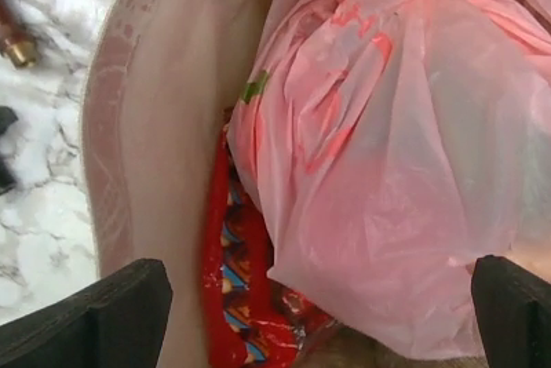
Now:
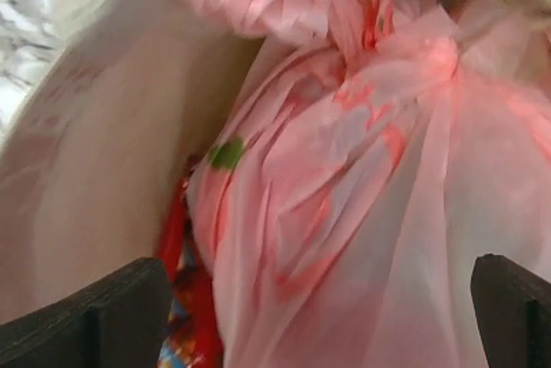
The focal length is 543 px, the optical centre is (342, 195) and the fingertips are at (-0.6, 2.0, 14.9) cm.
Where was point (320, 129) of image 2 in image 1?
[324, 45]
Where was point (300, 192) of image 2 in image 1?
[316, 95]
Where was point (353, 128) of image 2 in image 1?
[349, 38]
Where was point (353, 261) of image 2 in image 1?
[362, 132]
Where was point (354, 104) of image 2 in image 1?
[347, 20]
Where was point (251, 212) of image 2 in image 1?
[280, 122]
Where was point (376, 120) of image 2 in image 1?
[366, 29]
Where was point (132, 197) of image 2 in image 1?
[186, 133]
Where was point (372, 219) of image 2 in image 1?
[374, 100]
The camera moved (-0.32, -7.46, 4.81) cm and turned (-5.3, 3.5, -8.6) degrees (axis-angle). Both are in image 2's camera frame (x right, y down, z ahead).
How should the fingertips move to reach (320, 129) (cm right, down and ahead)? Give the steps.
In image 1: (324, 45)
Lens distortion: small
Without the rotation = (324, 45) rotated by (5.3, -3.5, 8.6) degrees = (317, -15)
Disparity in y = -15 − 129 = -144 px
Pixels from centre = -15 − 195 = -210 px
Depth = (focal length × move down − pixels from centre × move ahead) / disparity = (543 × (-7.46) − (-210) × 4.81) / (-144) = (-4050.78 − (-1010.1)) / (-144) = -3040.68 / (-144) = 21.1 cm
Right of the camera = (x − centre x) × depth / focal length = (320 − 342) × 21.1 / 543 = -0.9 cm
Down from the camera = (y − centre y) × depth / focal length = (129 − 195) × 21.1 / 543 = -2.6 cm
Offset = (right, down, depth) − fingertips = (-0.9, -2.6, 21.1) − (-0.6, 2.0, 14.9) = (-0.3, -4.6, 6.2) cm
Between the fingers? no
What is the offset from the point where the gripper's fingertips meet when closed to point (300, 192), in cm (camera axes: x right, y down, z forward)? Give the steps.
In image 1: (316, 95)
Lens distortion: small
Without the rotation = (316, 95) rotated by (5.3, -3.5, 8.6) degrees = (301, 36)
Disparity in y = 36 − 192 = -156 px
Pixels from centre = 36 − 195 = -159 px
Depth = (focal length × move down − pixels from centre × move ahead) / disparity = (543 × (-7.46) − (-159) × 4.81) / (-156) = (-4050.78 − (-764.79)) / (-156) = -3285.99 / (-156) = 21.1 cm
Right of the camera = (x − centre x) × depth / focal length = (300 − 342) × 21.1 / 543 = -1.6 cm
Down from the camera = (y − centre y) × depth / focal length = (192 − 195) × 21.1 / 543 = -0.1 cm
Offset = (right, down, depth) − fingertips = (-1.6, -0.1, 21.1) − (-0.6, 2.0, 14.9) = (-1.0, -2.1, 6.2) cm
Between the fingers? no
